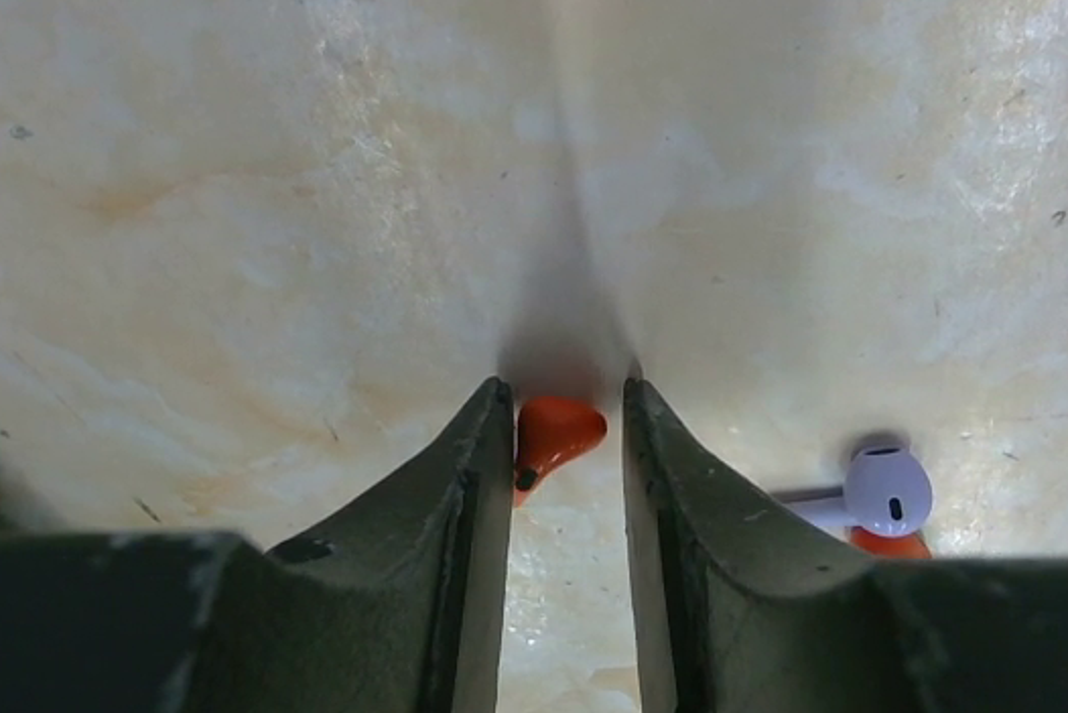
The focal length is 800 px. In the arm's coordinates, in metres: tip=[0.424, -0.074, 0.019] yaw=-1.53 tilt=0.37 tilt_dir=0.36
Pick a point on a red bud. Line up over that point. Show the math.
Red bud: at (555, 437)
Where the gripper would land: (569, 401)
Offset right in the picture ≈ -0.002 m
Offset up in the picture ≈ -0.006 m
Picture right, in the arm's axes = (cos(yaw), sin(yaw)) = (cos(-1.53), sin(-1.53)) = (0.041, -0.999)
Picture up, in the arm's axes = (-sin(yaw), cos(yaw)) = (0.999, 0.041)
Move = offset right × picture right + offset up × picture up = -0.002 × (0.041, -0.999) + (-0.006) × (0.999, 0.041) = (-0.006, 0.002) m
Target = tip + move = (0.424, -0.074) + (-0.006, 0.002) = (0.418, -0.072) m
Distance to move = √((-0.006)² + 0.002²) = 0.006 m
Lined up to begin with (within 0.02 m)? 0.006 < 0.02, so yes
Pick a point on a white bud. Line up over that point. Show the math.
White bud: at (888, 488)
Where the gripper would land: (569, 401)
Offset right in the picture ≈ 0.060 m
Offset up in the picture ≈ -0.012 m
Picture right, in the arm's axes = (cos(yaw), sin(yaw)) = (cos(-1.53), sin(-1.53)) = (0.041, -0.999)
Picture up, in the arm's axes = (-sin(yaw), cos(yaw)) = (0.999, 0.041)
Move = offset right × picture right + offset up × picture up = 0.060 × (0.041, -0.999) + (-0.012) × (0.999, 0.041) = (-0.010, -0.060) m
Target = tip + move = (0.424, -0.074) + (-0.010, -0.060) = (0.414, -0.134) m
Distance to move = √((-0.010)² + (-0.060)²) = 0.061 m
Lined up to begin with (within 0.02 m)? 0.061 ≥ 0.02, so no
